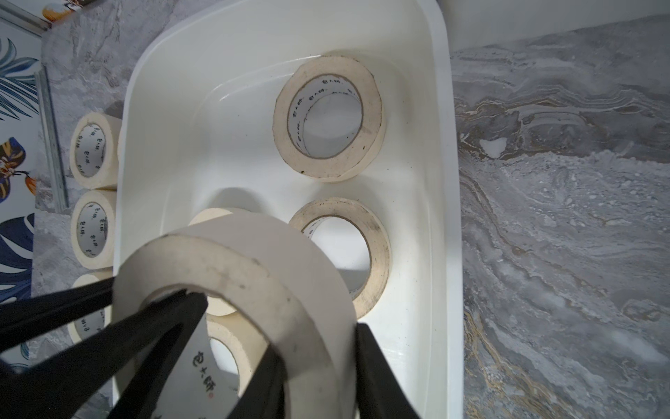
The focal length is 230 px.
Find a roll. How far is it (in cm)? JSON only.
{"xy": [326, 76], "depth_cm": 24.3}
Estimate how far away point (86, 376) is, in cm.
7.6
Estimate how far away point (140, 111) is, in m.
0.274
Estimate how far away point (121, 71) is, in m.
0.404
